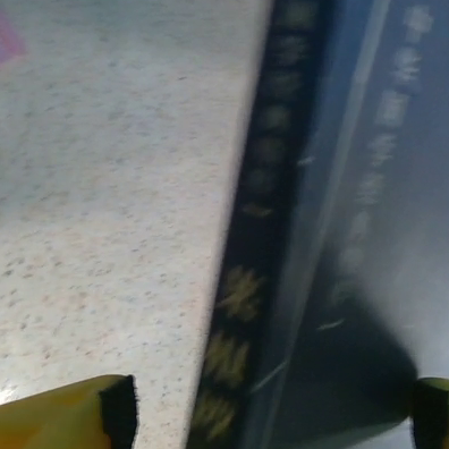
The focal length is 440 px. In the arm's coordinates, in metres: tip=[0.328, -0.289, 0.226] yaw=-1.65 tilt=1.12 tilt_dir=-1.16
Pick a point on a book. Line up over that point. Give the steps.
Book: at (430, 225)
Going straight down, the gripper lands at: (271, 398)
Gap right in the picture ≈ 0.006 m
Gap up in the picture ≈ 0.037 m
Picture right, in the arm's axes = (cos(yaw), sin(yaw)) = (cos(-1.65), sin(-1.65)) = (-0.079, -0.997)
Picture up, in the arm's axes = (-sin(yaw), cos(yaw)) = (0.997, -0.079)
Move = gap right × picture right + gap up × picture up = 0.006 × (-0.079, -0.997) + 0.037 × (0.997, -0.079) = (0.036, -0.009) m
Target = tip + move = (0.328, -0.289) + (0.036, -0.009) = (0.364, -0.298) m
Distance to move = √(0.036² + (-0.009)²) = 0.037 m
Lined up before moving (within 0.02 m)? 0.037 ≥ 0.02, so no
